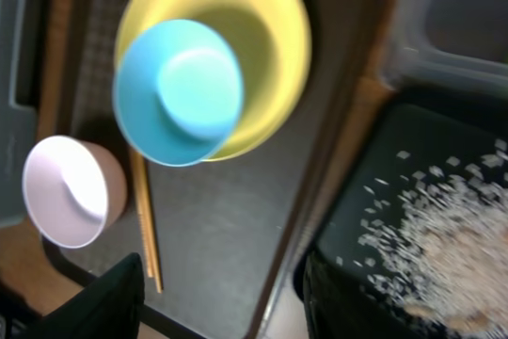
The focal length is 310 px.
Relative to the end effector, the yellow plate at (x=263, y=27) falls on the right.
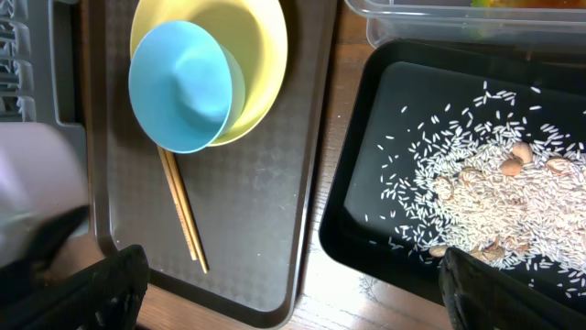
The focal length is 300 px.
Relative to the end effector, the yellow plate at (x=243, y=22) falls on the left.
